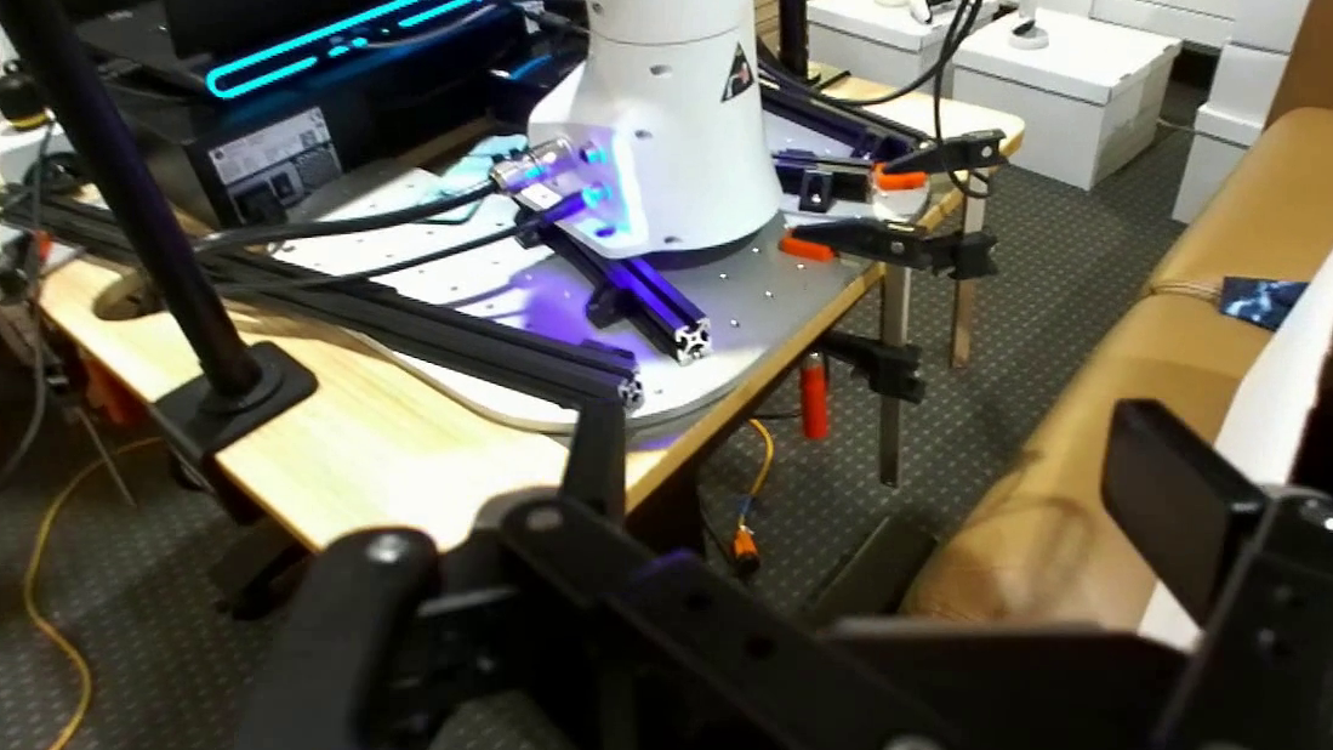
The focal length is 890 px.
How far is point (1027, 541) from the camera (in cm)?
79.7
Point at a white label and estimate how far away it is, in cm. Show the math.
Position in the image: (292, 135)
Edge pixels: (216, 168), (325, 124)
Size in the image = √((325 - 216)² + (168 - 124)²) = 118 px
Actual size ≈ 9.7 cm
Depth = focal length × actual size / size in the image = 890 × 9.7 / 118 = 73.2 cm
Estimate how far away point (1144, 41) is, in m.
2.189
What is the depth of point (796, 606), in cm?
125.4
